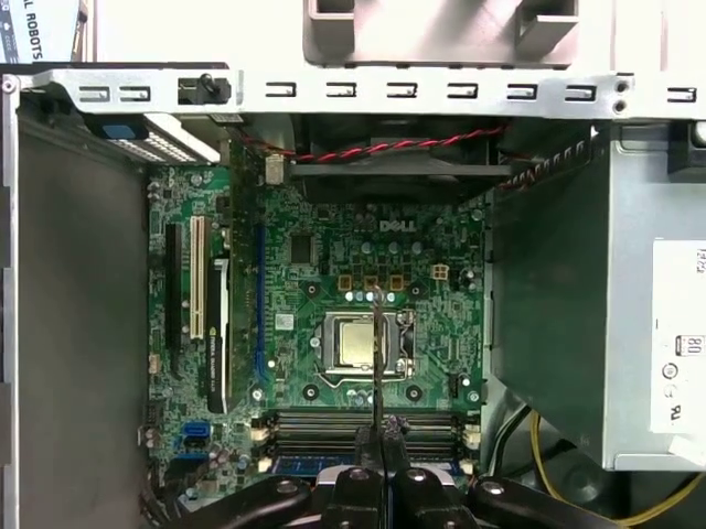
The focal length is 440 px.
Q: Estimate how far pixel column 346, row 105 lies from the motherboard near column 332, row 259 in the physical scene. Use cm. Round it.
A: 17
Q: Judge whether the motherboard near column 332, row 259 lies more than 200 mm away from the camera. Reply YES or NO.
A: YES
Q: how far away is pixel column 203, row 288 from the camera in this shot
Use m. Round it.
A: 0.30
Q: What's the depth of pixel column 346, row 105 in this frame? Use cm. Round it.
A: 16
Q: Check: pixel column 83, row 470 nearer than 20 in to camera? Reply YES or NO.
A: YES
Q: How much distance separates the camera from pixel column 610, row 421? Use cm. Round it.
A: 18
